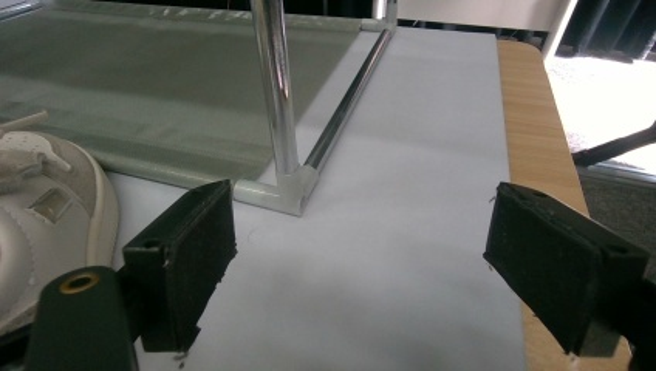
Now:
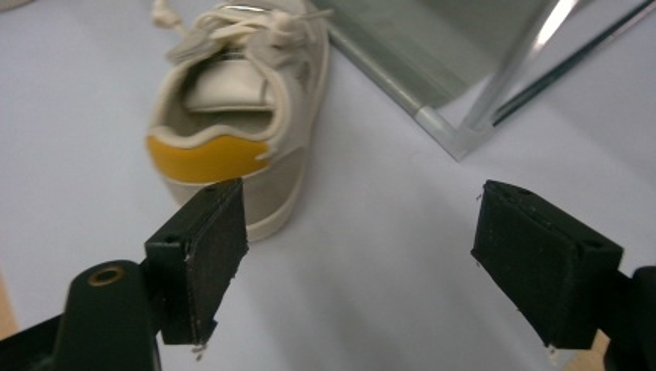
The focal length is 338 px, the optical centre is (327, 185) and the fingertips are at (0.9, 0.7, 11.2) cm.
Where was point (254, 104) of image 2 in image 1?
out of view
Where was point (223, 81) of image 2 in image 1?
out of view
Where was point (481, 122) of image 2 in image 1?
[291, 162]
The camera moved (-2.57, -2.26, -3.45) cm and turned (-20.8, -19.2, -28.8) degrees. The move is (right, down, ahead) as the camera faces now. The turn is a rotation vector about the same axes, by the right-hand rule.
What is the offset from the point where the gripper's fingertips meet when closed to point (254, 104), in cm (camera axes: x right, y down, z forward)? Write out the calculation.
Same point in image 1: out of view, so can't triangulate
Depth by eye: about 14.9 cm
Right of the camera = (x - centre x) * depth / focal length = (254 - 327) * 14.9 / 338 = -3.2 cm
Down from the camera = (y - centre y) * depth / focal length = (104 - 185) * 14.9 / 338 = -3.6 cm
Offset = (right, down, depth) - fingertips = (-3.2, -3.6, 14.9) - (0.9, 0.7, 11.2) = (-4.1, -4.3, 3.7) cm
If I closed now, would that point be between the fingertips? no
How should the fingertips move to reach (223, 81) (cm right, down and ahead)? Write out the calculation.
Same point in image 1: out of view, so can't triangulate
Depth by eye: about 14.9 cm
Right of the camera = (x - centre x) * depth / focal length = (223 - 327) * 14.9 / 338 = -4.6 cm
Down from the camera = (y - centre y) * depth / focal length = (81 - 185) * 14.9 / 338 = -4.6 cm
Offset = (right, down, depth) - fingertips = (-4.6, -4.6, 14.9) - (0.9, 0.7, 11.2) = (-5.5, -5.3, 3.7) cm
If I closed now, would that point be between the fingertips? no
